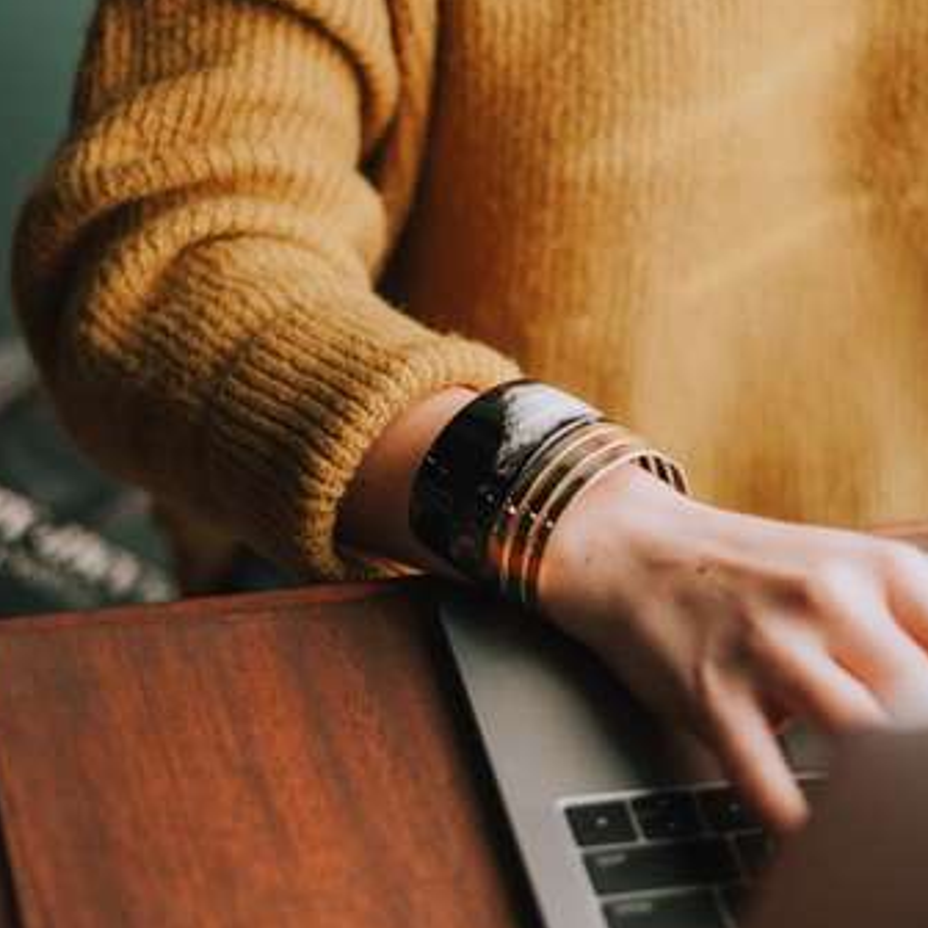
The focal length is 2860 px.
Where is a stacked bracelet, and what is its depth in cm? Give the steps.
Location: (517, 481)
Edges: (423, 542), (609, 421)
Span in the image = sqrt((609 - 423)**2 + (542 - 421)**2) = 222 px
True span ~ 6.5 cm
Depth = focal length * true span / span in the image = 2860 * 6.5 / 222 = 83.7 cm
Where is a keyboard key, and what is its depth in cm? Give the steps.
Location: (661, 865)
Edges: (586, 871), (733, 860)
Span in the image = sqrt((733 - 586)**2 + (871 - 860)**2) = 147 px
True span ~ 3.8 cm
Depth = focal length * true span / span in the image = 2860 * 3.8 / 147 = 73.9 cm
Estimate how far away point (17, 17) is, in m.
1.820
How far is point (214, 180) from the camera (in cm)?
92.0
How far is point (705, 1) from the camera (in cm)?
101.7
